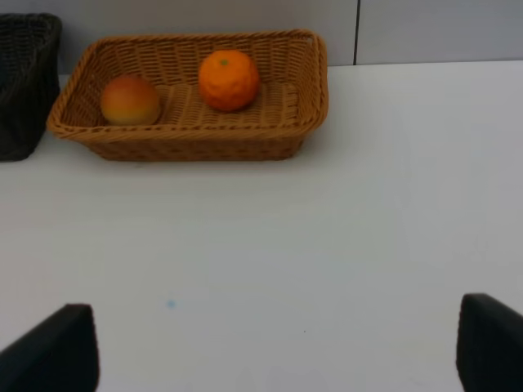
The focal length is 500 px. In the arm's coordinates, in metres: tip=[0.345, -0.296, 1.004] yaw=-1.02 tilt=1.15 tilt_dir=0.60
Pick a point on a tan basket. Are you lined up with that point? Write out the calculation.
Tan basket: at (270, 130)
Spot straight below the gripper: below the picture
Error right in the picture: about -0.003 m
Error up in the picture: about 0.320 m
Picture right, in the arm's axes = (cos(yaw), sin(yaw)) = (cos(-1.02), sin(-1.02)) = (0.523, -0.852)
Picture up, in the arm's axes = (-sin(yaw), cos(yaw)) = (0.852, 0.523)
Move = error right * picture right + error up * picture up = -0.003 * (0.523, -0.852) + 0.320 * (0.852, 0.523) = (0.271, 0.170) m
New position = tip + move = (0.345, -0.296) + (0.271, 0.170) = (0.616, -0.126) m
Length of the move = sqrt(0.271^2 + 0.170^2) = 0.320 m
Lined up (within 0.02 m)? 0.320 >= 0.02, so no
